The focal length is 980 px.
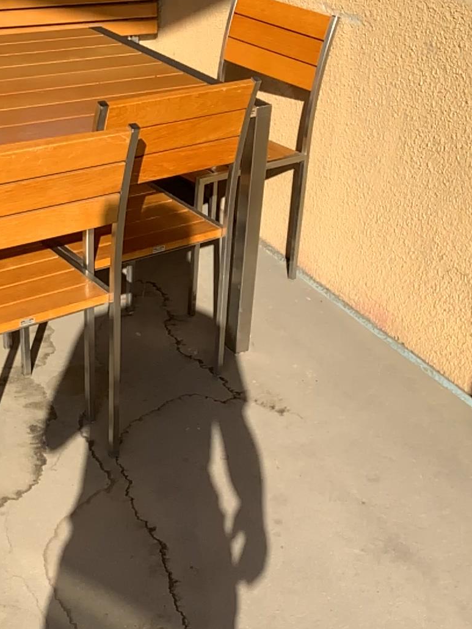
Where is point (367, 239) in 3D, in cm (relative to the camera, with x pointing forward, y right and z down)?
(310, 41, -23)

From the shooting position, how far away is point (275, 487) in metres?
2.38

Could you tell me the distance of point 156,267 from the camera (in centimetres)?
329

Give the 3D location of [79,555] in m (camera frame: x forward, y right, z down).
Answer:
(2.10, -0.34, 0.53)

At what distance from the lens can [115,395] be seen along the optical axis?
2658 millimetres

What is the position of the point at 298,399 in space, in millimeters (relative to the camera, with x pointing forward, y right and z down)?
(2727, 175, 239)

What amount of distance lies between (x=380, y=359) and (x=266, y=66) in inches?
40.8

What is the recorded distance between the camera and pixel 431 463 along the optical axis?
2508mm

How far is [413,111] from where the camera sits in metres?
2.80

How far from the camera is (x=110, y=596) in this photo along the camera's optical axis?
200cm

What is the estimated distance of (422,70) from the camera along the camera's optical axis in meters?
2.74

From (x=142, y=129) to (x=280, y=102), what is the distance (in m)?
1.23

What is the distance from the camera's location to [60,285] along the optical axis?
224 centimetres

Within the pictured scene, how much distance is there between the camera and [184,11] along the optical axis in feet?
12.4
